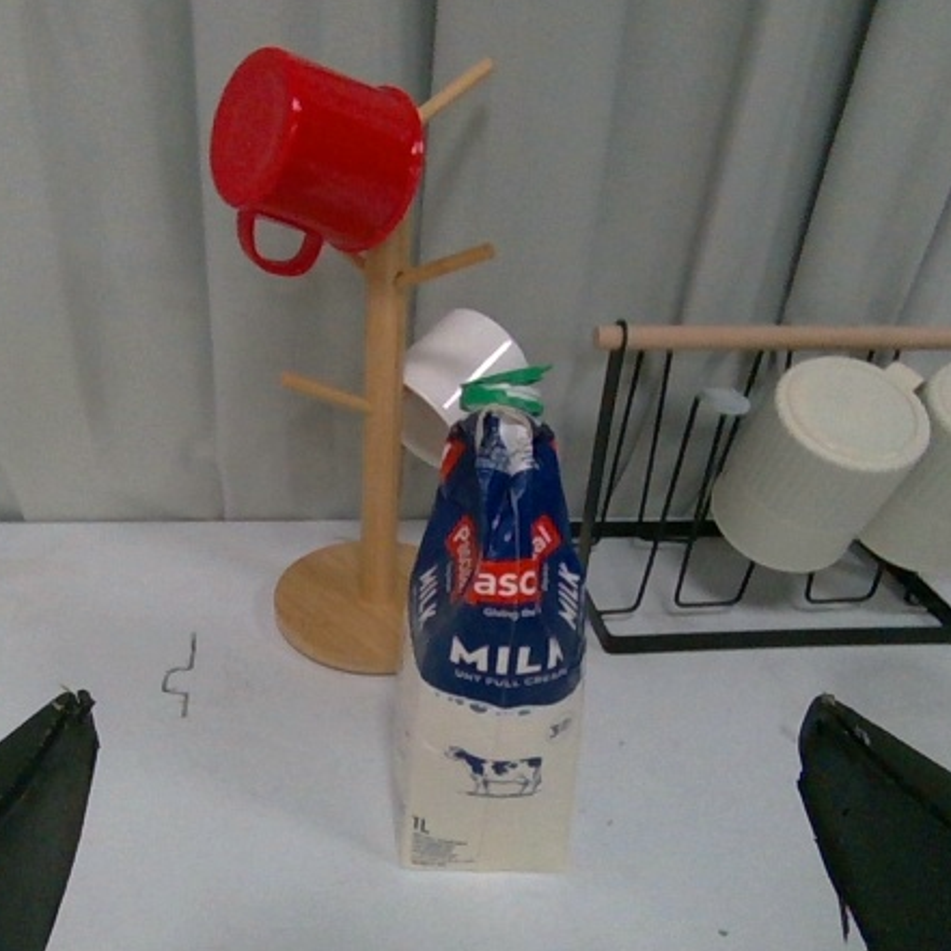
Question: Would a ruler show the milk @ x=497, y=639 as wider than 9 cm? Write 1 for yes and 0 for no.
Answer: 0

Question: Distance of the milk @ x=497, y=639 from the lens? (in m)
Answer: Looks like 0.302 m.

